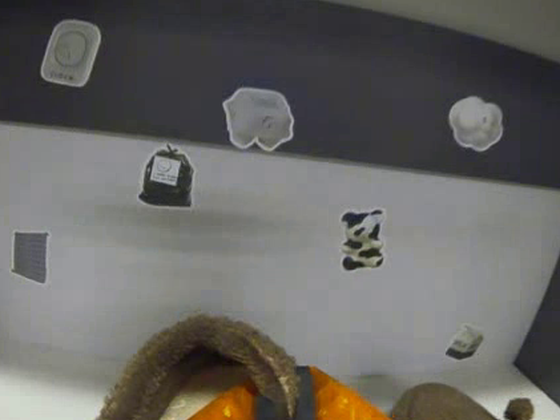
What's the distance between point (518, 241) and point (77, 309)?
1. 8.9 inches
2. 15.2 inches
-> 2
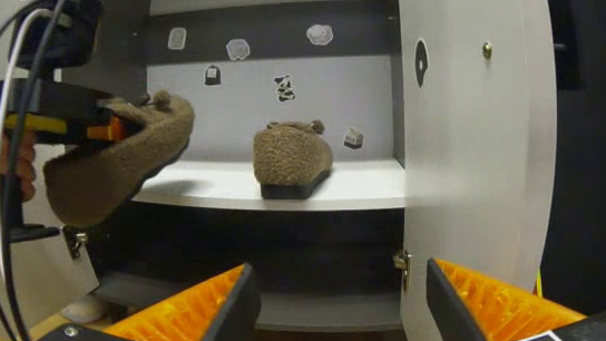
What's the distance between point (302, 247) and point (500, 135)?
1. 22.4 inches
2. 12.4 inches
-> 1
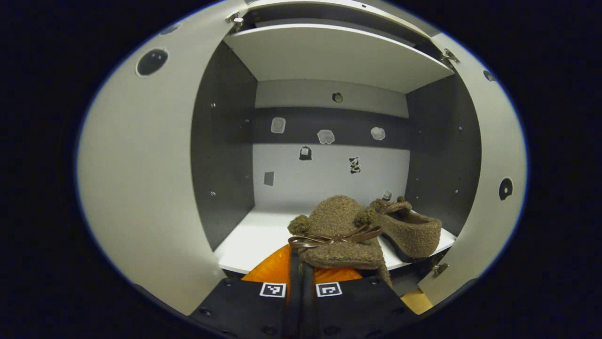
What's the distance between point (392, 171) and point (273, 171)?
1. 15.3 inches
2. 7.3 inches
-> 1
